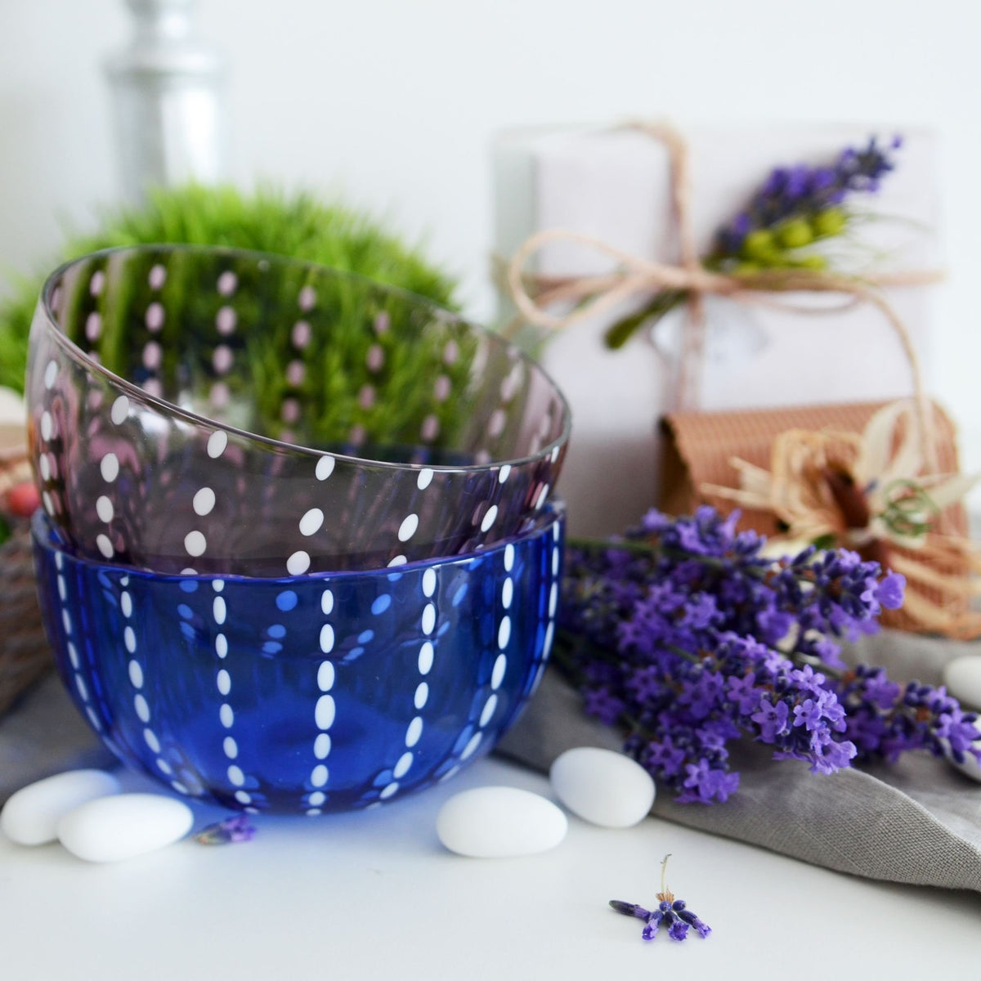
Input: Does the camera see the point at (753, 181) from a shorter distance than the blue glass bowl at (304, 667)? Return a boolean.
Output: false
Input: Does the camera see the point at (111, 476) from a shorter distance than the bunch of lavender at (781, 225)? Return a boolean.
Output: true
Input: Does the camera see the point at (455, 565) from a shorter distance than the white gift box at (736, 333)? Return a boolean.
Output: true
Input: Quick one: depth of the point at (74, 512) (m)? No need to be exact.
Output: 0.40 m
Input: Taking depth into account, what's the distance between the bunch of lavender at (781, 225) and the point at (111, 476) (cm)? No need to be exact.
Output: 24 cm
